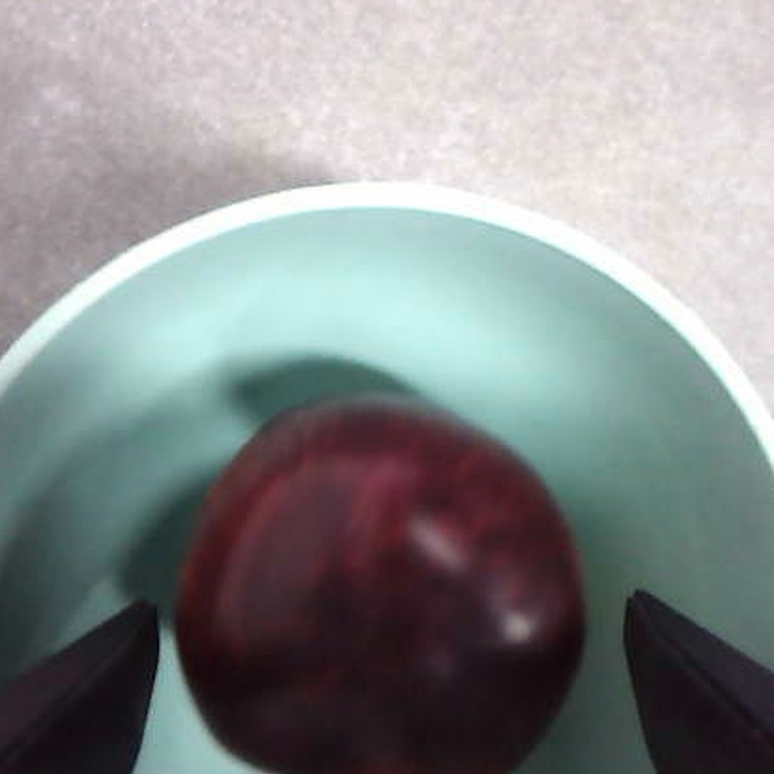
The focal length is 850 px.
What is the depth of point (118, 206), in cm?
16.6
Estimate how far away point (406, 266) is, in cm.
13.1
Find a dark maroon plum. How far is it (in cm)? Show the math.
Pixel: (382, 530)
Opposite edges: (194, 537), (576, 668)
Size in pixels = sqrt((576 - 194)^2 + (668 - 537)^2) = 404 px
Real size ≈ 5.5 cm
Distance from the camera = focal length * real size / size in pixels = 850 * 5.5 / 404 = 11.6 cm
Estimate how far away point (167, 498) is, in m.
0.15
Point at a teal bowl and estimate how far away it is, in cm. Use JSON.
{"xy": [344, 200], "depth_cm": 11.1}
